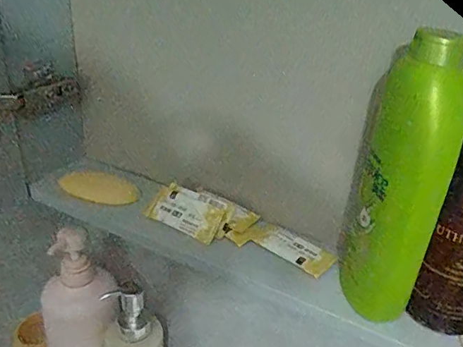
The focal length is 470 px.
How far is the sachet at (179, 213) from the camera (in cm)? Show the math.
Edge pixels: (154, 196), (219, 227)
True size: about 6.6 cm
Size in the image = sqrt((219 - 154)^2 + (227 - 196)^2) = 72 px
Distance from the camera = focal length * true size / size in the image = 470 * 6.6 / 72 = 43.1 cm
